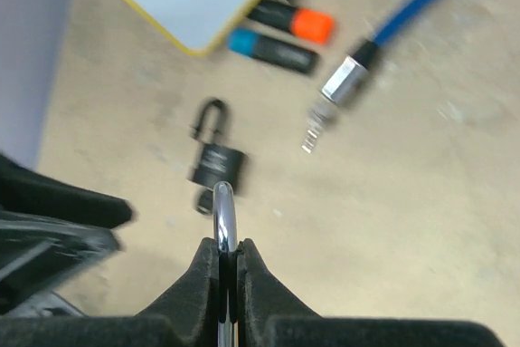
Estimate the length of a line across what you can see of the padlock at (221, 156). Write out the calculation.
Actual size ≈ 5.2 cm
Opposite edges: (199, 156), (245, 158)
Size in pixels = √((245 - 199)² + (158 - 156)²) = 46 px
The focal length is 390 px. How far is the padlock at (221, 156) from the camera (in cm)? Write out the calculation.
Distance from the camera = focal length × actual size / size in pixels = 390 × 5.2 / 46 = 44.1 cm
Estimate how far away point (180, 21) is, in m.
0.429
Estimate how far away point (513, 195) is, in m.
0.295
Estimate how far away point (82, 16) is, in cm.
62.8
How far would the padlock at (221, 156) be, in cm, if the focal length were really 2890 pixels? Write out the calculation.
Distance from the camera = focal length × actual size / size in pixels = 2890 × 5.2 / 46 = 326.7 cm
